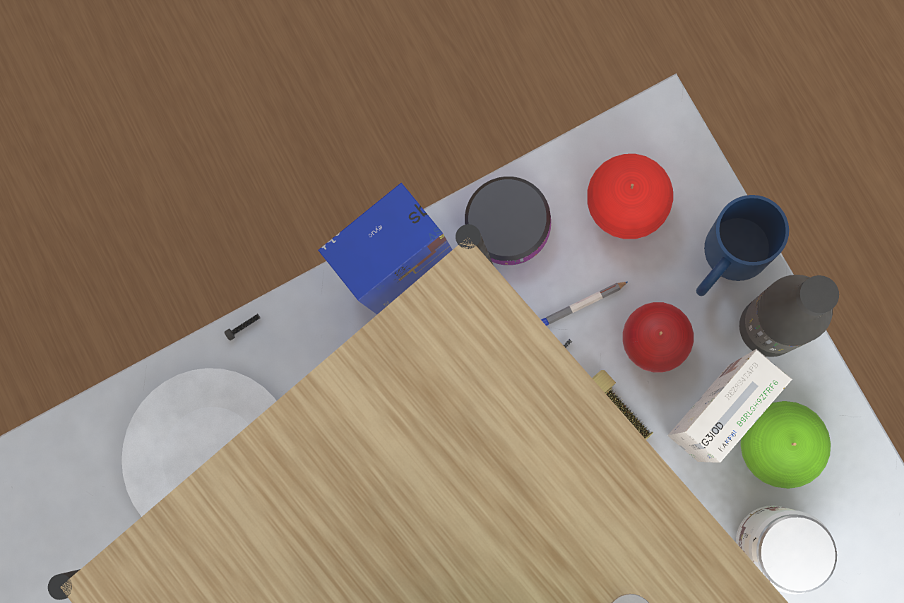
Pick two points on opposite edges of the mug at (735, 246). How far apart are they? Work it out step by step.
True span ≈ 9.1 cm
Endpoints: (706, 276), (777, 205)
Span in the image = √((777 - 706)² + (276 - 205)²) = 100 px
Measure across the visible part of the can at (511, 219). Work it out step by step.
True span ≈ 8.7 cm
Endpoints: (484, 183), (536, 253)
Span in the image = √((536 - 484)² + (253 - 183)²) = 87 px
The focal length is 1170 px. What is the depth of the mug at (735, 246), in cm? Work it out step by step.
Distance = focal length · true span / span in the image = 1170 · 9.1 / 100 = 106.5 cm
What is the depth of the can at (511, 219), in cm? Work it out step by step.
Distance = focal length · true span / span in the image = 1170 · 8.7 / 87 = 117.0 cm
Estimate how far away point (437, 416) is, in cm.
48.8
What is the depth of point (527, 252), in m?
1.15
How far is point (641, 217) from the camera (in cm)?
110.7
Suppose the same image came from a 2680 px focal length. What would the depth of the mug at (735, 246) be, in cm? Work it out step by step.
Distance = focal length · true span / span in the image = 2680 · 9.1 / 100 = 243.9 cm
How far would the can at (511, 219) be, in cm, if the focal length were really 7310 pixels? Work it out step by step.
Distance = focal length · true span / span in the image = 7310 · 8.7 / 87 = 731.0 cm
